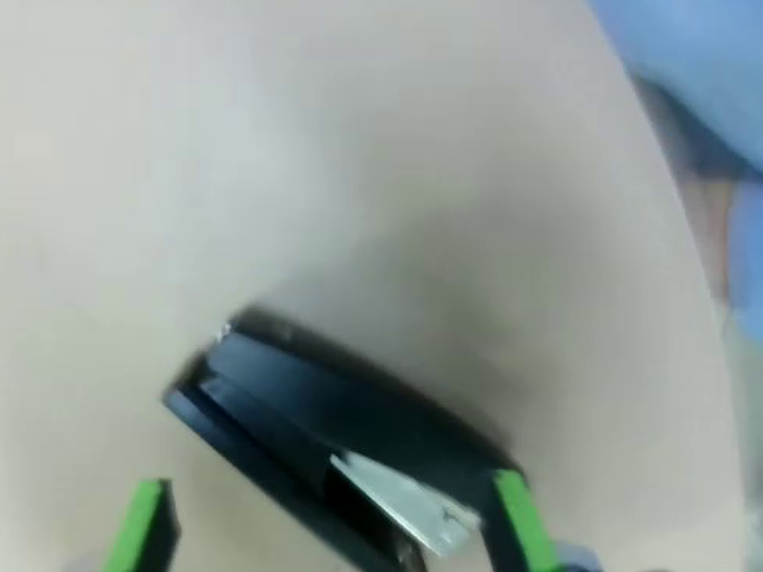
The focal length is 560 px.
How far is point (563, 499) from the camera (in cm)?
19.7
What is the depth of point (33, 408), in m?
0.20
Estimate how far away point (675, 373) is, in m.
0.18
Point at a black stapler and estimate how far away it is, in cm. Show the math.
Location: (378, 468)
Opposite edges: (289, 510), (390, 376)
Size in the image = √((390 - 289)² + (510 - 376)²) = 168 px
Physical size ≈ 5.6 cm
Depth = focal length · physical size / size in the image = 560 · 5.6 / 168 = 18.7 cm
